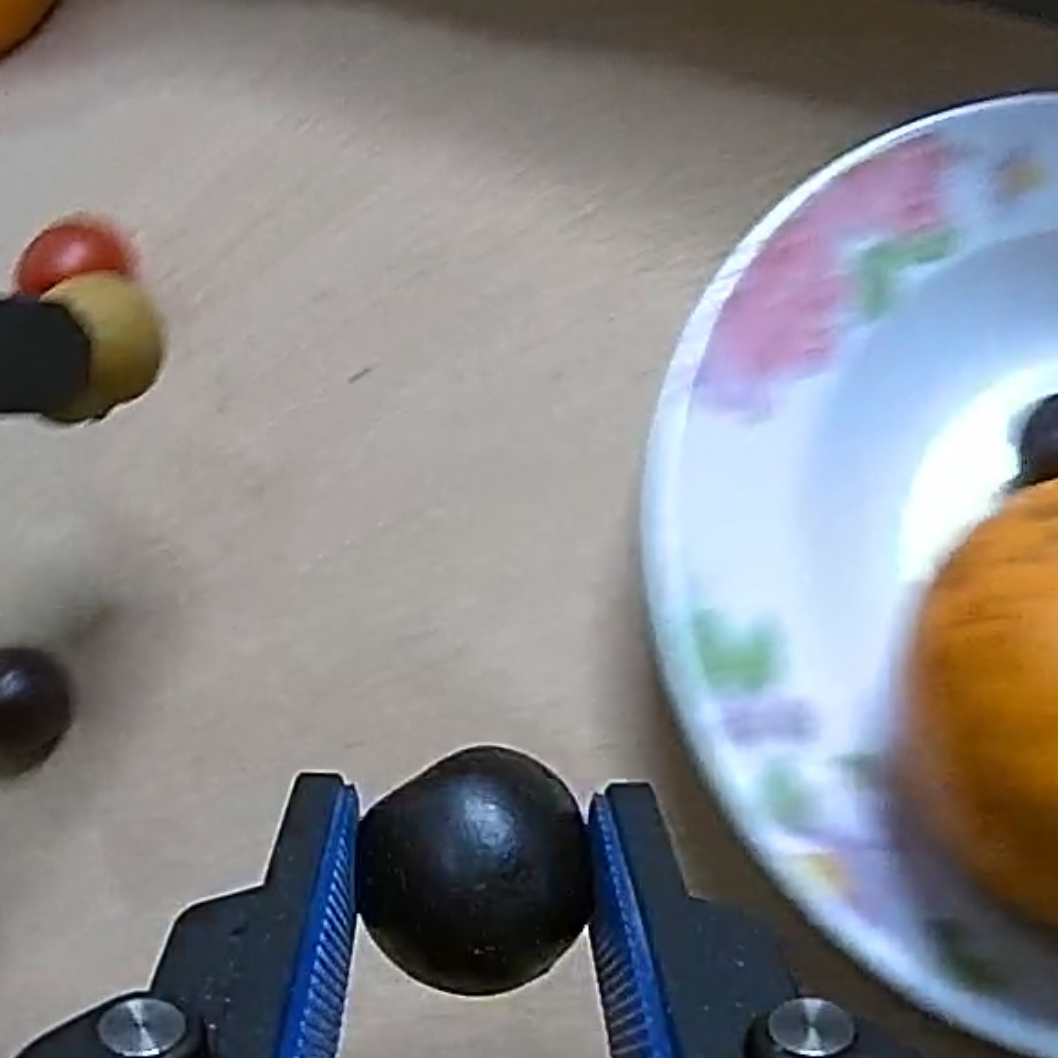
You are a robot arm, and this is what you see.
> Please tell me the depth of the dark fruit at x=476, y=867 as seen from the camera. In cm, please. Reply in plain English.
As far as I can tell, the dark fruit at x=476, y=867 is 10.8 centimetres from the camera.
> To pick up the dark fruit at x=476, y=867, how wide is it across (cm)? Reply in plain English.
A grasp on the dark fruit at x=476, y=867 requires a jaw opening of about 2.5 centimetres.
